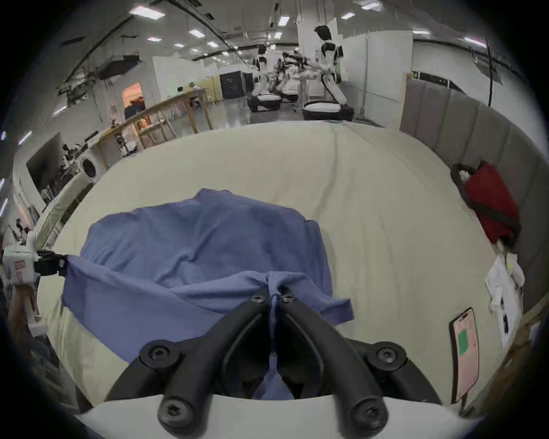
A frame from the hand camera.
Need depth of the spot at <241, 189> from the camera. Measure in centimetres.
Around 34.3 centimetres
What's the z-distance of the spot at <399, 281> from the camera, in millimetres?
Around 179 millimetres
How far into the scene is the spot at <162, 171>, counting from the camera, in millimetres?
Around 477 millimetres
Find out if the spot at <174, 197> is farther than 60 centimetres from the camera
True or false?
False
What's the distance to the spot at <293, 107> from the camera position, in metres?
Around 3.008 metres
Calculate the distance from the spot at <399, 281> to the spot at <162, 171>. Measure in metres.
Around 0.706 metres
